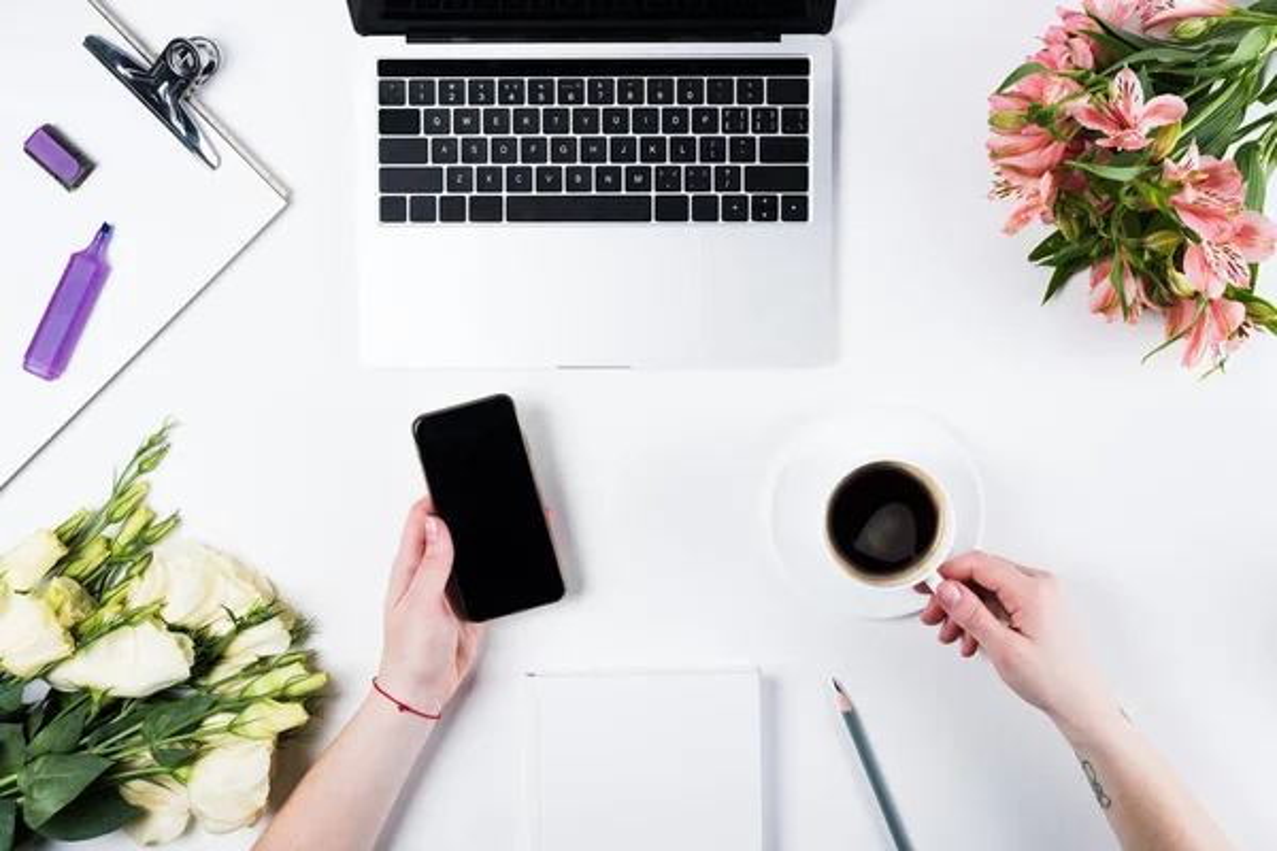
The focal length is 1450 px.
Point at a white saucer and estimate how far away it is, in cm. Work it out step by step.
Pixel: (828, 471)
Endpoints: (782, 566), (946, 430)
Size in pixels = √((946 − 782)² + (566 − 430)²) = 213 px
Physical size ≈ 13.8 cm
Distance = focal length × physical size / size in pixels = 1450 × 13.8 / 213 = 93.9 cm
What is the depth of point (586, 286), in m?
0.933
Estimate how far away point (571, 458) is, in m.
0.960
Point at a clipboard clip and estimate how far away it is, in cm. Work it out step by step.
Pixel: (169, 86)
Endpoints: (88, 37), (220, 158)
Size in pixels = √((220 − 88)² + (158 − 37)²) = 179 px
Physical size ≈ 11.5 cm
Distance = focal length × physical size / size in pixels = 1450 × 11.5 / 179 = 93.2 cm
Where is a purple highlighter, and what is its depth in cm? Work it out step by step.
Pixel: (69, 309)
Endpoints: (39, 377), (107, 226)
Size in pixels = √((107 − 39)² + (377 − 226)²) = 166 px
Physical size ≈ 10.7 cm
Distance = focal length × physical size / size in pixels = 1450 × 10.7 / 166 = 93.5 cm
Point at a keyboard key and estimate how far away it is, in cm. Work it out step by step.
Pixel: (579, 209)
Endpoints: (507, 209), (650, 207)
Size in pixels = √((650 − 507)² + (209 − 207)²) = 143 px
Physical size ≈ 9.1 cm
Distance = focal length × physical size / size in pixels = 1450 × 9.1 / 143 = 92.3 cm
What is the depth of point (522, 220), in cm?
92.8
